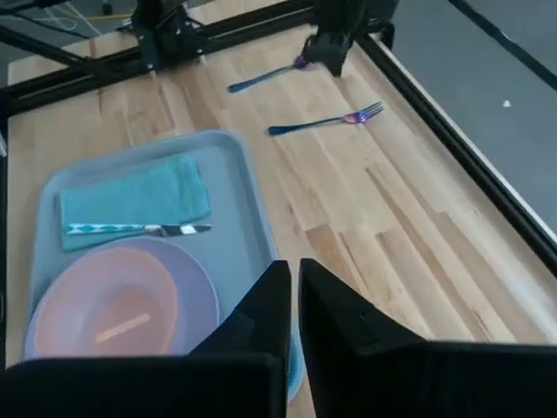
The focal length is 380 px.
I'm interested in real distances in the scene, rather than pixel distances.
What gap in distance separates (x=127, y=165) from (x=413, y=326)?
515 millimetres

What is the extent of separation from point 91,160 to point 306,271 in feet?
2.087

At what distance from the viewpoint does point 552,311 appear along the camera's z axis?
0.478 m

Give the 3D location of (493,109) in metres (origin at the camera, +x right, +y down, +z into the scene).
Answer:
(1.037, -0.479, 1.853)

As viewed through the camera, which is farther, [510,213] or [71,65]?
[71,65]

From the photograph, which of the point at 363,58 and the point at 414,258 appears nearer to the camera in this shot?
the point at 414,258

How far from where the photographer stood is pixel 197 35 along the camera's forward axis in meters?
0.786

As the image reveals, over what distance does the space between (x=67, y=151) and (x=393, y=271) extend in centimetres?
60.7

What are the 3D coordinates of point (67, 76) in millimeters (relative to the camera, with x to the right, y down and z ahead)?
(-453, -286, 773)

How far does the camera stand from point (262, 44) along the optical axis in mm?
811

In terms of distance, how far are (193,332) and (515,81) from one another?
6.977 feet

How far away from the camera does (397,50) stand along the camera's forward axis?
215.0 cm

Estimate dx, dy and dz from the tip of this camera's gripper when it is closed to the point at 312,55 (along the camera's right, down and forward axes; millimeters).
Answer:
(39, -218, 376)

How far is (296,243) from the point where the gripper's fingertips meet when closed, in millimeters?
443

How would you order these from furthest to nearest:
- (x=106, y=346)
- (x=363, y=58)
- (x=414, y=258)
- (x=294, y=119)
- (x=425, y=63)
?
(x=425, y=63) > (x=363, y=58) > (x=294, y=119) > (x=414, y=258) > (x=106, y=346)

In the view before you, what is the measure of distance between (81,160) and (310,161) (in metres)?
0.395

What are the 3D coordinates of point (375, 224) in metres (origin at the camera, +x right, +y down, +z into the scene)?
(0.142, 0.023, 0.561)

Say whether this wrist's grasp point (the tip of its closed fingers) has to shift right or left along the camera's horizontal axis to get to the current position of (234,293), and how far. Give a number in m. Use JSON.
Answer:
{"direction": "left", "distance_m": 0.065}

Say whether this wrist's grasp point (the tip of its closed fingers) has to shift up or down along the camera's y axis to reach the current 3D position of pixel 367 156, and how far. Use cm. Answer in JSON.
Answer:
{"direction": "up", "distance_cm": 10.7}

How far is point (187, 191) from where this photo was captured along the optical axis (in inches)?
23.49

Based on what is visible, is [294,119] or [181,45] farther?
[181,45]

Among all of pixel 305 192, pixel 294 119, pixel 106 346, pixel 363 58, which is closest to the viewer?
pixel 106 346

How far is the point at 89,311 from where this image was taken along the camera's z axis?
0.488m

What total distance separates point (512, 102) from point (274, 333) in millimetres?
2202

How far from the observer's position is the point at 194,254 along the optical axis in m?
0.543

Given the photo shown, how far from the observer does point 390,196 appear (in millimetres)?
585

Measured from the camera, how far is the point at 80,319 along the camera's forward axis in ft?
1.571
